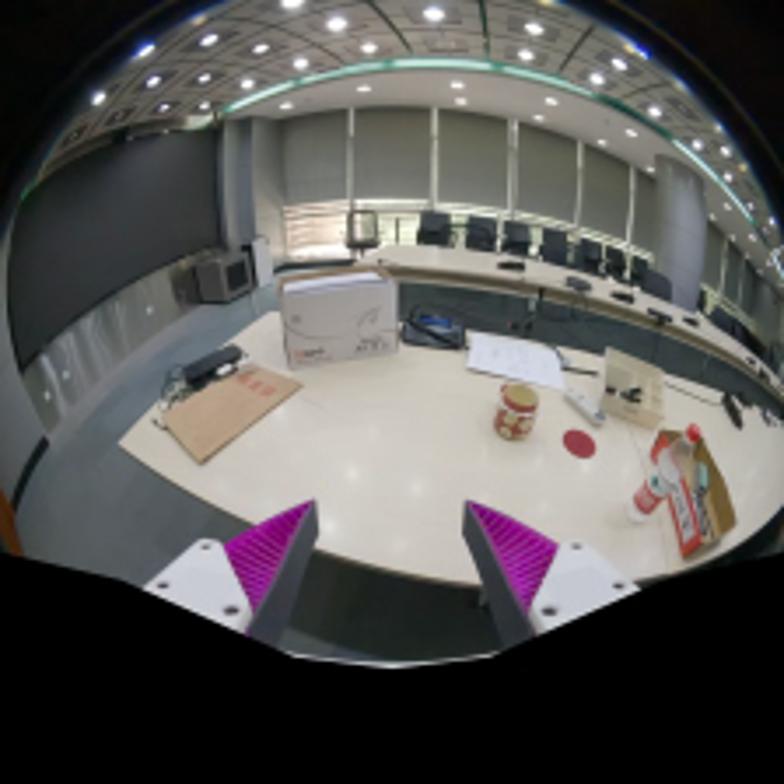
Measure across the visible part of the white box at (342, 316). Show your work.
Physical size ≈ 30.1 cm
Edges: (285, 324), (396, 310)
Size in the image = √((396 - 285)² + (324 - 310)²) = 112 px
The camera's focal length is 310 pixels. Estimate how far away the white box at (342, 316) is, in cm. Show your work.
Depth = focal length × physical size / size in the image = 310 × 30.1 / 112 = 83.3 cm
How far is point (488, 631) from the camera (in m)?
0.853
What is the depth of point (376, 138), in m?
3.727
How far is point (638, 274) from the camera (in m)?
3.909
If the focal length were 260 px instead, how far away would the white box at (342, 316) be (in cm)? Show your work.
Depth = focal length × physical size / size in the image = 260 × 30.1 / 112 = 69.9 cm
